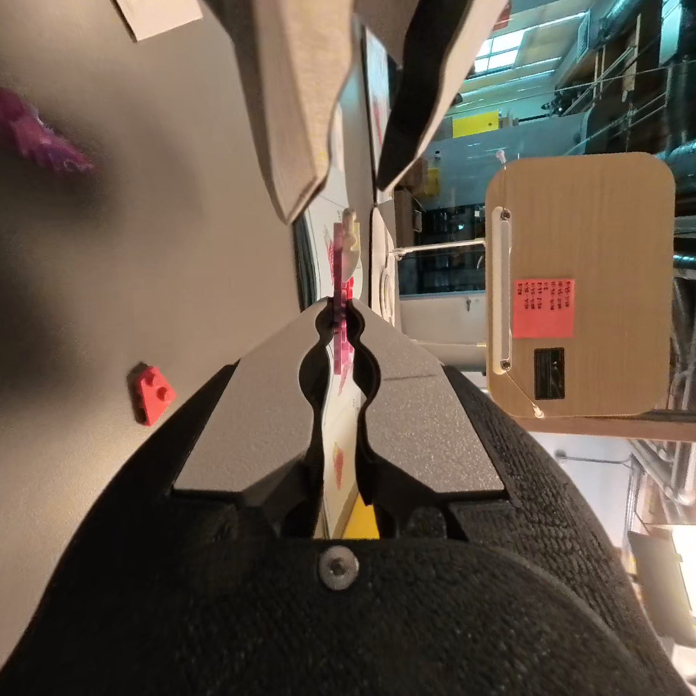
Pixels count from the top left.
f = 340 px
- Report the depth value at the pink brick plate @ (342, 321). Answer in mm. Answer in a sentence.
- The range from the camera to the pink brick plate @ (342, 321) is 134 millimetres.
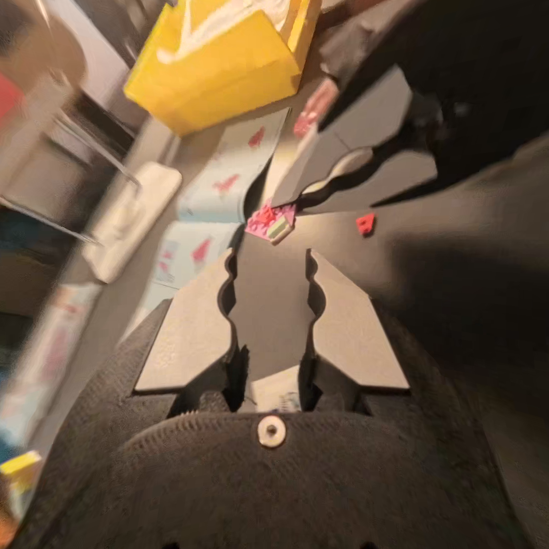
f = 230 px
- Report the depth value at the surface at (412, 321). Answer in mm. Answer in a sentence.
- The range from the camera to the surface at (412, 321) is 158 millimetres.
